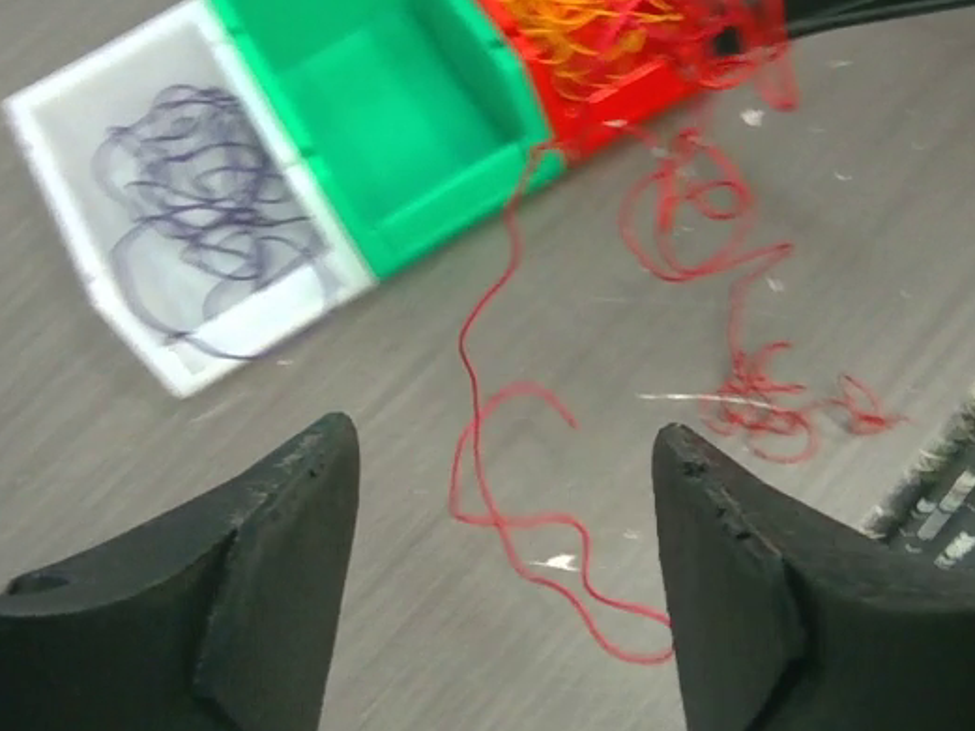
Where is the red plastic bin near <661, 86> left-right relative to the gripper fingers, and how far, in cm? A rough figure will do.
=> 8 centimeters right
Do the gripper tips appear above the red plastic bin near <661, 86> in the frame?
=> no
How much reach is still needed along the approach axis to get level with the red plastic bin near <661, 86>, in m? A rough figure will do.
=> 0.31 meters
